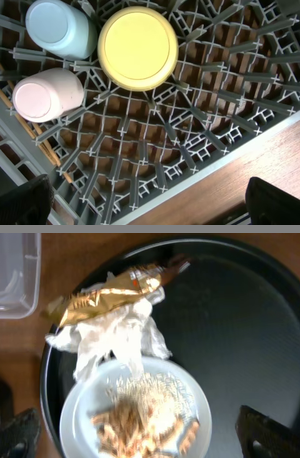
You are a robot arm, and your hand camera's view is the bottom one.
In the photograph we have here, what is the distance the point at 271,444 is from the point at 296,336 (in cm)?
25.8

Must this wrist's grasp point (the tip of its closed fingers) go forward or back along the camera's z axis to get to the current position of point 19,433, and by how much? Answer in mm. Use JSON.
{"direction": "back", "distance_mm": 18}

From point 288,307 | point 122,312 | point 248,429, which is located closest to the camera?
point 248,429

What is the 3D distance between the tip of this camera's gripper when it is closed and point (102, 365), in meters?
0.150

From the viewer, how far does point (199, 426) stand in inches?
10.79

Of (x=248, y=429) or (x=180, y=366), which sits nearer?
(x=248, y=429)

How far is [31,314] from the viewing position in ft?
0.787

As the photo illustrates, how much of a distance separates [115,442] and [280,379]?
0.237 meters

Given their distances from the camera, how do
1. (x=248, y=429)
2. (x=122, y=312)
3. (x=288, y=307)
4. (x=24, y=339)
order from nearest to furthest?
(x=248, y=429) < (x=122, y=312) < (x=24, y=339) < (x=288, y=307)

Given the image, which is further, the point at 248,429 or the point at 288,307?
the point at 288,307

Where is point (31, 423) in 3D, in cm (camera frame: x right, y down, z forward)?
(-5.2, 3.4, 8.5)

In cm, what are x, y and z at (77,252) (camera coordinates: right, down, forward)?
(-8.7, -11.2, 23.8)

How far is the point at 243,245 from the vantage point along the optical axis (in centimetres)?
23.8

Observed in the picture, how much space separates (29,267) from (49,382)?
0.139 metres

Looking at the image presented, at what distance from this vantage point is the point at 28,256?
0.229 metres

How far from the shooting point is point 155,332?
0.781 ft

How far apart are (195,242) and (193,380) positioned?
16.1 cm

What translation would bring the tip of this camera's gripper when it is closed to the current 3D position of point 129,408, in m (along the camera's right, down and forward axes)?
(-0.021, 0.045, 0.160)

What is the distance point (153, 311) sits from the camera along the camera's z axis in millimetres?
254

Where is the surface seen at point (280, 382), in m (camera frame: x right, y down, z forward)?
(0.179, 0.050, 0.285)

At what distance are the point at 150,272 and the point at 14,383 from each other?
0.707 feet

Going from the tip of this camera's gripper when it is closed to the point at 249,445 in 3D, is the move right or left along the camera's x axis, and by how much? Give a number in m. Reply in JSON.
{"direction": "right", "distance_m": 0.048}

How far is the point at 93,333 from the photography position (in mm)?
221

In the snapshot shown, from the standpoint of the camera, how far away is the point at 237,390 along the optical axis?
11.02 inches

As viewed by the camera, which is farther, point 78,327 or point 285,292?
point 285,292

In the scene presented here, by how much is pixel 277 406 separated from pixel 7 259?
0.395 meters

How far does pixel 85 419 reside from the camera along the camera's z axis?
256 mm
